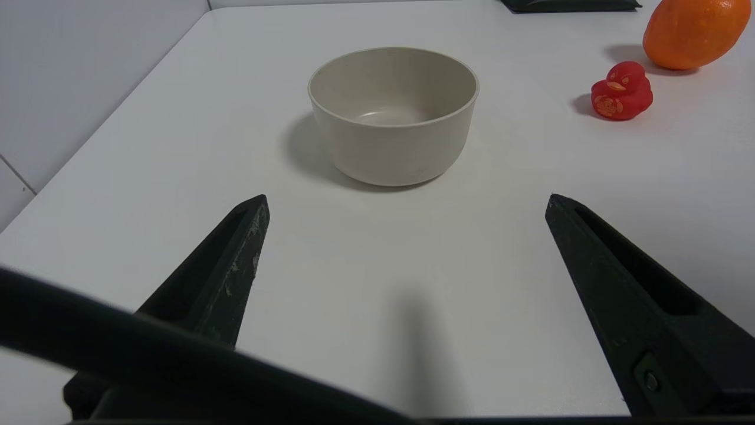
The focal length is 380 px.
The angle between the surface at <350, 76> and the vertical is 10°.
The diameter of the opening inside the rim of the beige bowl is 4.1 in.
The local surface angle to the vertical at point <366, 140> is 5°.
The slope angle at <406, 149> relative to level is 84°.
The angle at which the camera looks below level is 46°.
